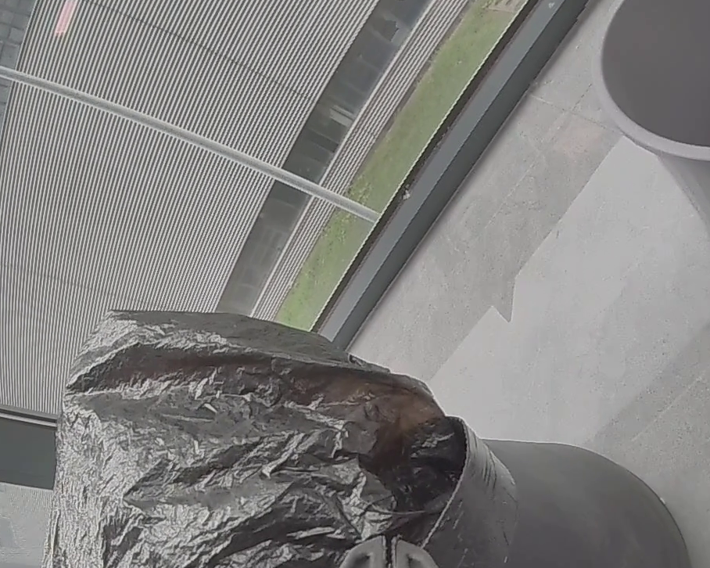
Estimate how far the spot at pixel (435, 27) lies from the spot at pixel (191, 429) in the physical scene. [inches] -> roughly 30.4 inches
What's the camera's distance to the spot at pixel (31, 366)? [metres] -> roughly 0.801 metres
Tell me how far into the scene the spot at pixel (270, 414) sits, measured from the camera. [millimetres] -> roughly 116 millimetres
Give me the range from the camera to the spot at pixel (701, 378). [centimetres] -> roughly 33.0 centimetres
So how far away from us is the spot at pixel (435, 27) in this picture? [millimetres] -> roughly 666 millimetres
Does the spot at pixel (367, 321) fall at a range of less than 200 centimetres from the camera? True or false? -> true
